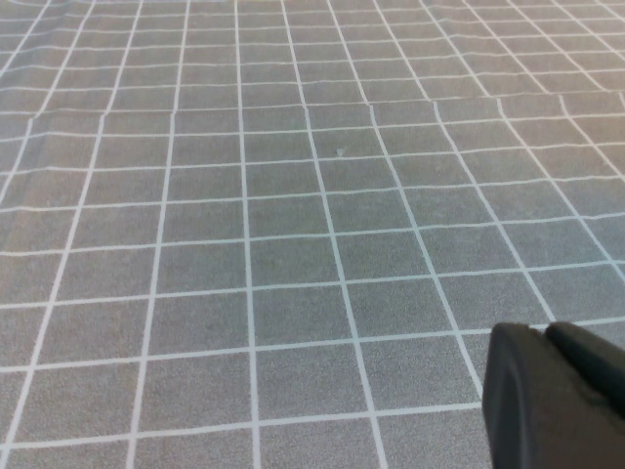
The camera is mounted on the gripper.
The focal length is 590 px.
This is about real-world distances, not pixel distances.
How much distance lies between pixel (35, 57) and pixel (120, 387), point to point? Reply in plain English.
About 15.5 inches apart.

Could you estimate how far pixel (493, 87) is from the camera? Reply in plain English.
19.7 inches.

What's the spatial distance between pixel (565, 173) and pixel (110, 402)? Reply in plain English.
Around 12.6 inches.

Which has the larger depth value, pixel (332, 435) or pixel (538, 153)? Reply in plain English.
I think pixel (538, 153).

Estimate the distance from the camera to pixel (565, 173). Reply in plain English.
About 16.0 inches from the camera.

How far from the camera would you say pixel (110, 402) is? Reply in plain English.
Close to 10.7 inches.

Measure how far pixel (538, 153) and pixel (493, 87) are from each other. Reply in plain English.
Looks like 4.0 inches.

